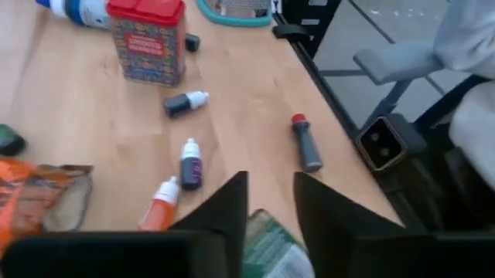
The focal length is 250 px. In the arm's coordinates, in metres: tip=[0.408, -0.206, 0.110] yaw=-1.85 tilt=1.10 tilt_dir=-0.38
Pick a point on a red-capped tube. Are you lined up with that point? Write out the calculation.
Red-capped tube: at (306, 142)
Going straight down, the gripper lands at: (237, 260)
Offset right in the picture ≈ 0.063 m
Offset up in the picture ≈ 0.108 m
Picture right, in the arm's axes = (cos(yaw), sin(yaw)) = (cos(-1.85), sin(-1.85)) = (-0.276, -0.961)
Picture up, in the arm's axes = (-sin(yaw), cos(yaw)) = (0.961, -0.276)
Move = offset right × picture right + offset up × picture up = 0.063 × (-0.276, -0.961) + 0.108 × (0.961, -0.276) = (0.086, -0.090) m
Target = tip + move = (0.408, -0.206) + (0.086, -0.090) = (0.494, -0.296) m
Length of the move = √(0.086² + (-0.090)²) = 0.124 m
Lined up (within 0.02 m)? 0.124 ≥ 0.02, so no
